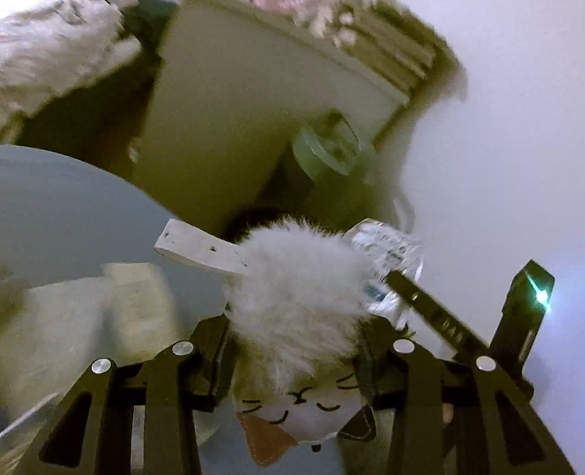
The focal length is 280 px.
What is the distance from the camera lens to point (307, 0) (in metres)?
0.65

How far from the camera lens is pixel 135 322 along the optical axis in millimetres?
155

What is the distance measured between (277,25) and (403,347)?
1.923 feet

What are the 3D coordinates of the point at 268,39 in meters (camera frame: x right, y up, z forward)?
(-0.049, 0.400, 0.467)

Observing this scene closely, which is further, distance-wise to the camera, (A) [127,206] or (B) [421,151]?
(B) [421,151]

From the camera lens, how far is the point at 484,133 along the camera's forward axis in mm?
444

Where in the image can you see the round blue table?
(49, 214)

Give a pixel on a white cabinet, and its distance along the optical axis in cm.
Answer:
(227, 104), 56.7 cm

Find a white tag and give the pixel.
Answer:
(200, 248)

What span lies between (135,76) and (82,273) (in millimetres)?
1198

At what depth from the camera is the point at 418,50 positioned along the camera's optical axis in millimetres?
493

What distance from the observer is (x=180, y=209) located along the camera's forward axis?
0.78 metres

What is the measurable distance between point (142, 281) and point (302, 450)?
176 mm

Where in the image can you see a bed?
[18,59]

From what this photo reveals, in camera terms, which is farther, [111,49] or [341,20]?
[111,49]

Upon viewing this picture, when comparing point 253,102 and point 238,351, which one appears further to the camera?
point 253,102

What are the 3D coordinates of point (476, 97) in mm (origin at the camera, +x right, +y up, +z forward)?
(406, 302, 462)

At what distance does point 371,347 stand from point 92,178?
0.29 metres

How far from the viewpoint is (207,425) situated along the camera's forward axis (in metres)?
0.16

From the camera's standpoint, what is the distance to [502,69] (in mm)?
394

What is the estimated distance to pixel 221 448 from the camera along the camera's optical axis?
0.15 meters
